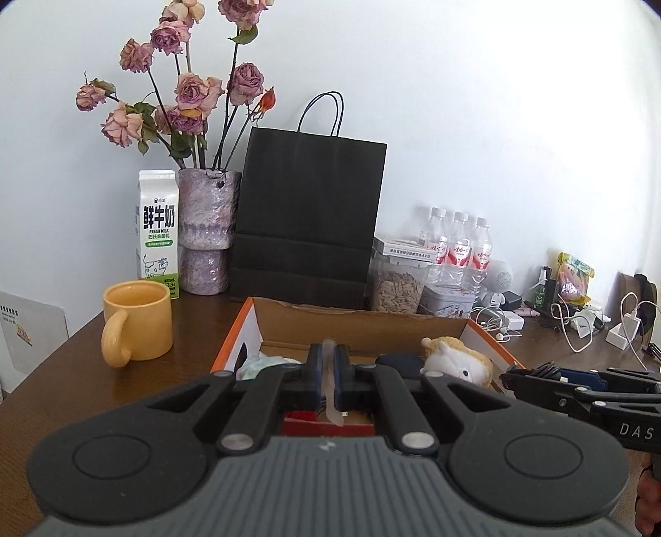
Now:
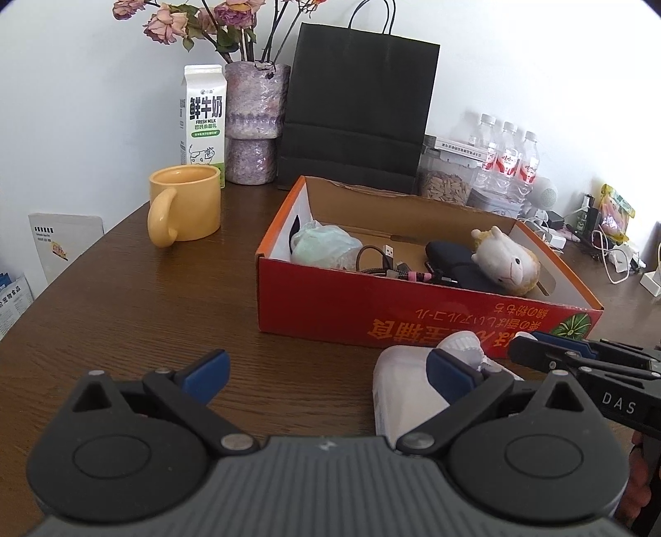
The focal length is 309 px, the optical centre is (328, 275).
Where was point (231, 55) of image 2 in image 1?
[185, 160]
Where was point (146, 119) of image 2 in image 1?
[106, 217]
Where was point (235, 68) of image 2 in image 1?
[187, 175]
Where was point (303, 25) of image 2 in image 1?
[253, 129]
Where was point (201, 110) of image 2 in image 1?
[155, 219]
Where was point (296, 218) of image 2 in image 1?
[243, 346]
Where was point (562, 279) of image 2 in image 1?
hidden
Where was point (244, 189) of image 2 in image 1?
[198, 300]
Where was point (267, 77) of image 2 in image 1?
[217, 185]
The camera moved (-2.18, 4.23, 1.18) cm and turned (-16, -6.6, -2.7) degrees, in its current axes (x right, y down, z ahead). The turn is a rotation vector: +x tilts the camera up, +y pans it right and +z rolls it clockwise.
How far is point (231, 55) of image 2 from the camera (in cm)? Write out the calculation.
Match in image 1: (185, 160)
Lens distortion: too large to triangulate
Depth: about 48.3 cm
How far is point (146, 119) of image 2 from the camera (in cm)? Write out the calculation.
Match in image 1: (106, 217)
Lens distortion: too large to triangulate
Depth: about 58.0 cm
